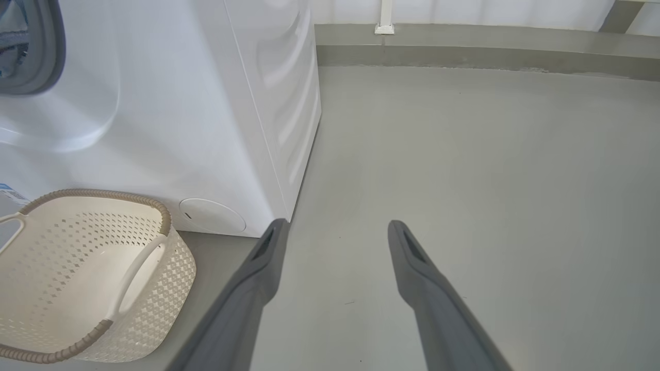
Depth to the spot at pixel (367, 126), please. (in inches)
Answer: I'd estimate 23.4 inches.
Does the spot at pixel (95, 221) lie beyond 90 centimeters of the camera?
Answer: no
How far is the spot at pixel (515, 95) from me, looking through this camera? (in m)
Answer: Roughly 0.633 meters from the viewpoint.
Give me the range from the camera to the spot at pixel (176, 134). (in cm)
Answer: Its depth is about 25.5 centimeters.
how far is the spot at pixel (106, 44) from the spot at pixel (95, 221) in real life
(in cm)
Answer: About 31.9 centimeters apart.
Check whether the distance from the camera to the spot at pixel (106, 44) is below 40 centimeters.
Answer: yes
